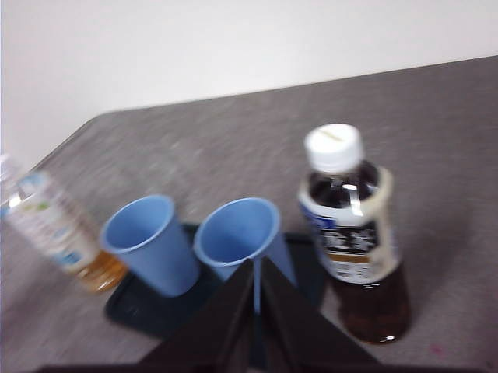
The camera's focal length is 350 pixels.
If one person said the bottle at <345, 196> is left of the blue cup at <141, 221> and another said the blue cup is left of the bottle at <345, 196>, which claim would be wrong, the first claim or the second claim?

the first claim

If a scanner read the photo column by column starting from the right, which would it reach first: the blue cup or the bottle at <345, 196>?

the bottle

